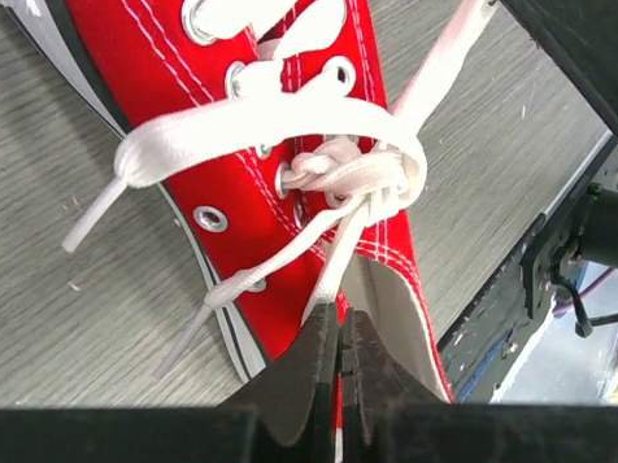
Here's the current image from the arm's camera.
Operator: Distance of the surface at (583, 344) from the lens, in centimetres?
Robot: 61.4 centimetres
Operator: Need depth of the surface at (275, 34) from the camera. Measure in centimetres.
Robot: 13.0 centimetres
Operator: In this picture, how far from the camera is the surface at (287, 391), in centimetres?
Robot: 8.7 centimetres
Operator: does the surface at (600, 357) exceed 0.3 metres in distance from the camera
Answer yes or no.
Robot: Yes
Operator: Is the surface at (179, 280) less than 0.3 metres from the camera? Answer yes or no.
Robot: Yes
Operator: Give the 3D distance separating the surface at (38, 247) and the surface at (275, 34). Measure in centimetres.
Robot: 7.9 centimetres
